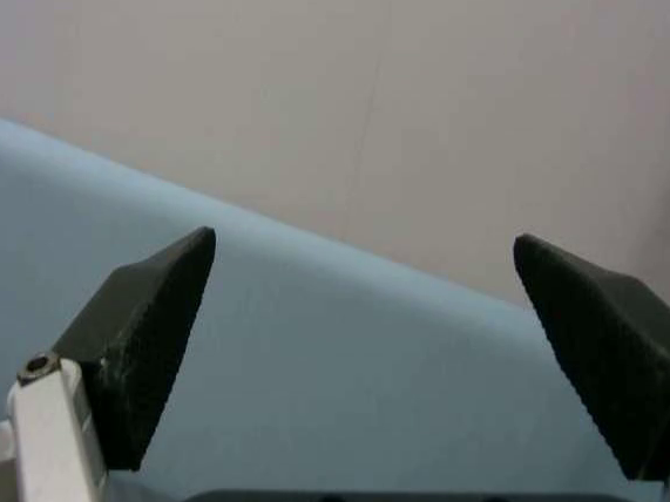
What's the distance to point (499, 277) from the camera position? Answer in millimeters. 757
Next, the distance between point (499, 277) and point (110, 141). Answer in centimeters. 77.8
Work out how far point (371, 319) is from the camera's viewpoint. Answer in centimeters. 64.8
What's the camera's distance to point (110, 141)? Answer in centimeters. 71.1
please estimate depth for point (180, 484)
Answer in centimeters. 67.9
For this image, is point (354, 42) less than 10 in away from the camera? no
